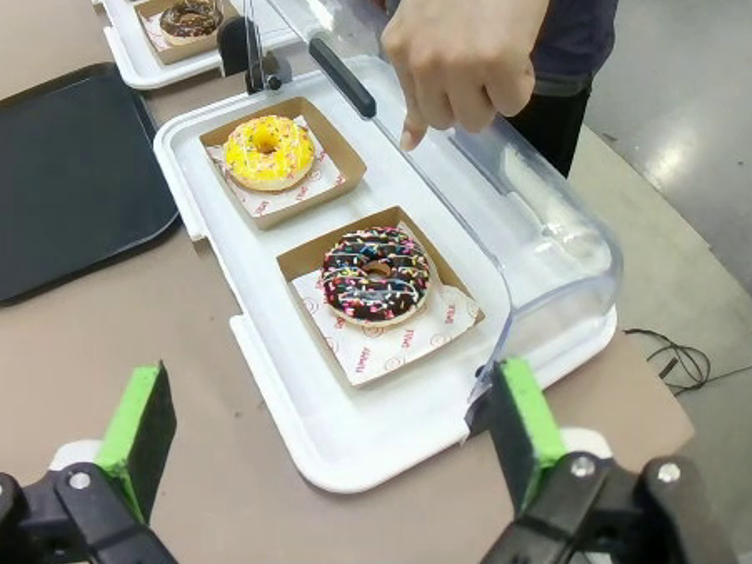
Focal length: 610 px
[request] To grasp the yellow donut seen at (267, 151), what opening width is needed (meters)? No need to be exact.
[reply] 0.09m
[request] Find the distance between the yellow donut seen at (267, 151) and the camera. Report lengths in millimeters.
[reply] 647mm
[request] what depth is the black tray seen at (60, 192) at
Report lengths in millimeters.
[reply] 689mm
